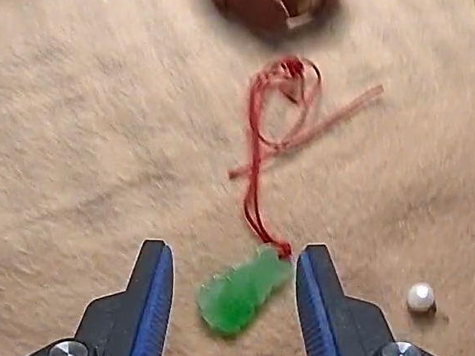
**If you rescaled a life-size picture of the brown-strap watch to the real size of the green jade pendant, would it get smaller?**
yes

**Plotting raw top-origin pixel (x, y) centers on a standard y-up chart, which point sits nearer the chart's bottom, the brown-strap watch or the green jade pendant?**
the brown-strap watch

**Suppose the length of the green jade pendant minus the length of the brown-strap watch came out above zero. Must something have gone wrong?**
yes

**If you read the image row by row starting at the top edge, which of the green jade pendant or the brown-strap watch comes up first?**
the brown-strap watch

